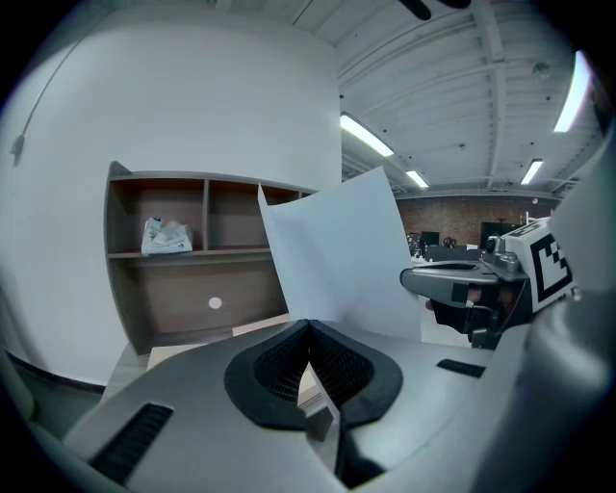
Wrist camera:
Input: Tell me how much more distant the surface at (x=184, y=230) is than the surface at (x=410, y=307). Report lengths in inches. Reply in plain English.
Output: The surface at (x=184, y=230) sits 7.7 inches further back.
